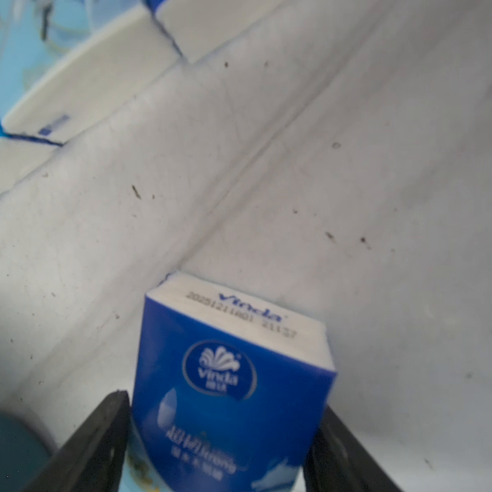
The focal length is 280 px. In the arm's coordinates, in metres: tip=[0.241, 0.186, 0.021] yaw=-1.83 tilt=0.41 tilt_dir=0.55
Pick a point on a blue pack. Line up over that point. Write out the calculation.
Blue pack: pixel (231, 379)
Going straight down, the gripper lands at: (215, 408)
Gap right in the picture ≈ 0.009 m
Gap up in the picture ≈ 0.023 m
Picture right, in the arm's axes = (cos(yaw), sin(yaw)) = (cos(-1.83), sin(-1.83)) = (-0.256, -0.967)
Picture up, in the arm's axes = (-sin(yaw), cos(yaw)) = (0.967, -0.256)
Move = gap right · picture right + gap up · picture up = 0.009 · (-0.256, -0.967) + 0.023 · (0.967, -0.256) = (0.020, -0.015) m
New position = tip + move = (0.241, 0.186) + (0.020, -0.015) = (0.261, 0.171) m
Length of the move = √(0.020² + (-0.015)²) = 0.025 m
Lined up before the move (within 0.02 m)? 0.025 ≥ 0.02, so no
